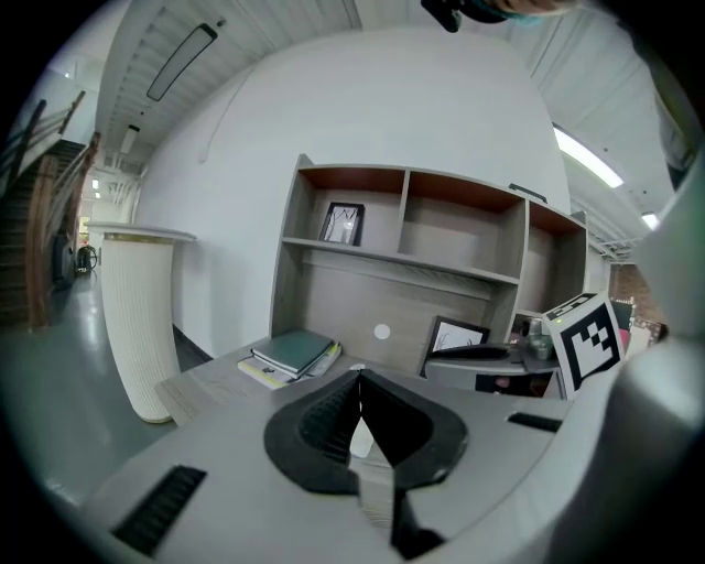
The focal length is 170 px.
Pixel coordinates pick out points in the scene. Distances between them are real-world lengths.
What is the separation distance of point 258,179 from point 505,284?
0.98 m

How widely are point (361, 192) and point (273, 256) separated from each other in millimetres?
396

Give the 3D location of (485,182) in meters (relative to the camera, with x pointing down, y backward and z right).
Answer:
(-0.241, -0.293, 0.304)

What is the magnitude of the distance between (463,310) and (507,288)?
0.463 feet

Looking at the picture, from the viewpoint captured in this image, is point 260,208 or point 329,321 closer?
point 329,321

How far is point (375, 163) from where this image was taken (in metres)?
0.48

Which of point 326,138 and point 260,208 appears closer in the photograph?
point 326,138

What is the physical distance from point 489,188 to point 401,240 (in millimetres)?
271

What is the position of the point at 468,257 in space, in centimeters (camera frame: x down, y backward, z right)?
(-8.1, -42.6, 33.1)

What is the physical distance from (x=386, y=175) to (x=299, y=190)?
25.2 centimetres

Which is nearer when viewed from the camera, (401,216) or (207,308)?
(401,216)

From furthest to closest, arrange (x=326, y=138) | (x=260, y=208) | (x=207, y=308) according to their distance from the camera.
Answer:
(x=207, y=308) → (x=260, y=208) → (x=326, y=138)

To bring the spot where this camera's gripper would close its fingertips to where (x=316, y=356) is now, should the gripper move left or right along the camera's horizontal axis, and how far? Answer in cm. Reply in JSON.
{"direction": "left", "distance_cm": 11.4}

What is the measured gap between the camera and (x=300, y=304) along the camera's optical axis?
562 mm

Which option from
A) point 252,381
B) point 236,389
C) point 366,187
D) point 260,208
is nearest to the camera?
point 236,389

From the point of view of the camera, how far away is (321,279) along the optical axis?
54.1 centimetres

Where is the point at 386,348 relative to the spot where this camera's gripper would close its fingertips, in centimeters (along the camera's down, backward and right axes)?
(14.9, -39.2, 9.0)

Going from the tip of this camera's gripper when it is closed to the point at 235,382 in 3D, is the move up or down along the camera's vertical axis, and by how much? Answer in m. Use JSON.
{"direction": "down", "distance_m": 0.161}

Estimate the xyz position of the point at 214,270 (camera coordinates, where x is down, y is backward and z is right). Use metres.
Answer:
(-0.075, -0.703, -0.723)

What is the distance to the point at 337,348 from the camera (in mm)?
518

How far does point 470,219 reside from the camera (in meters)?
0.42

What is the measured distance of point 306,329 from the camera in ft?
1.85

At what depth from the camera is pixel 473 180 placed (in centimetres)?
30.0

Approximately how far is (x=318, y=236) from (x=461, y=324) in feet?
1.68

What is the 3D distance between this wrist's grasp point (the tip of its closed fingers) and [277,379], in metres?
0.32

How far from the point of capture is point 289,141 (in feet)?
1.84

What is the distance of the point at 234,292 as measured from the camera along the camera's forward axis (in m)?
0.67
